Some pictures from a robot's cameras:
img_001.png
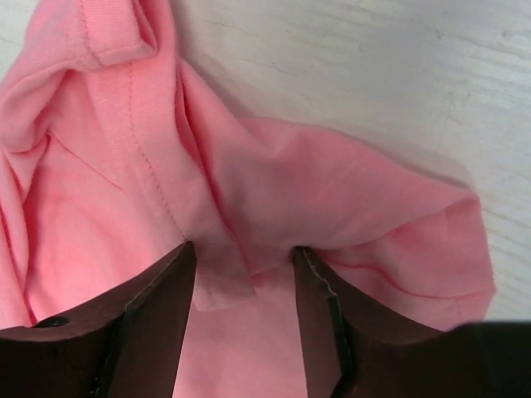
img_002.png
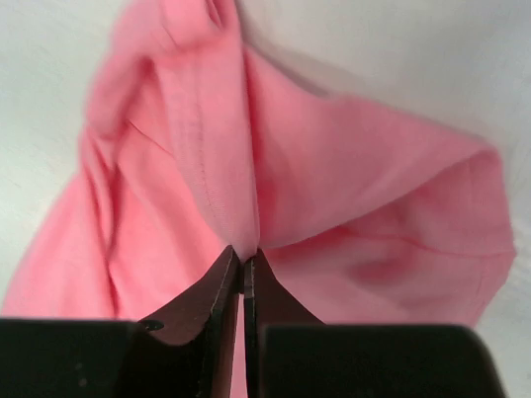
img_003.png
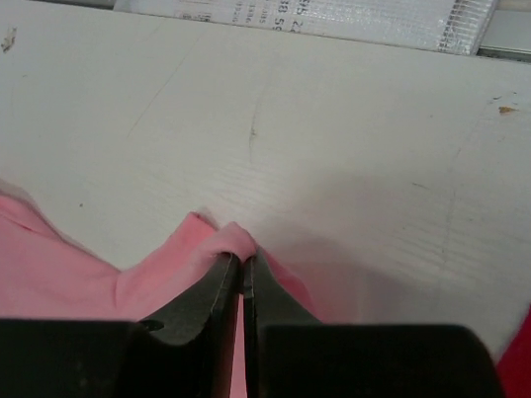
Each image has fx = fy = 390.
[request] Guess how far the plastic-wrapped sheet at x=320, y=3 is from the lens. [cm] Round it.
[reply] 25
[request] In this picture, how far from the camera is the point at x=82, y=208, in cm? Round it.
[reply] 32
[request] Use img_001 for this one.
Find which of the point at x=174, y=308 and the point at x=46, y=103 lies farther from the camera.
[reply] point at x=46, y=103
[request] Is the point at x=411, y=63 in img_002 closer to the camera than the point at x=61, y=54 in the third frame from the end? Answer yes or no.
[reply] no
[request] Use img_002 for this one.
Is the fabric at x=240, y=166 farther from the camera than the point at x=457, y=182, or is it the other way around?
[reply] fabric at x=240, y=166
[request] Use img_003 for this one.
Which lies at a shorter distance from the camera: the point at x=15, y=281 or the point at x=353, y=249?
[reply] point at x=353, y=249
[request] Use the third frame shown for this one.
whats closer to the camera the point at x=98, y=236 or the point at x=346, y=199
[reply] point at x=346, y=199
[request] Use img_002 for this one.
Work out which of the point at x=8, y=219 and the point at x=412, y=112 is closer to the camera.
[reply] point at x=412, y=112
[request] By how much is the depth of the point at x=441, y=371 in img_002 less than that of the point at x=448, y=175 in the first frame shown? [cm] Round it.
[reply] 9
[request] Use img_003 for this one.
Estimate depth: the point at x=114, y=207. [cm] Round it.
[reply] 30
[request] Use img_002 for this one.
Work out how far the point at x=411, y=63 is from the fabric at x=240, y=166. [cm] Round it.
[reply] 8
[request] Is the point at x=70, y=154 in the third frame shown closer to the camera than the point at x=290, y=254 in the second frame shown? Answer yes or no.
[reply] no
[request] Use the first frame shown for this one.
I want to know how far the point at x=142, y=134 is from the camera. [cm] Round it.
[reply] 13
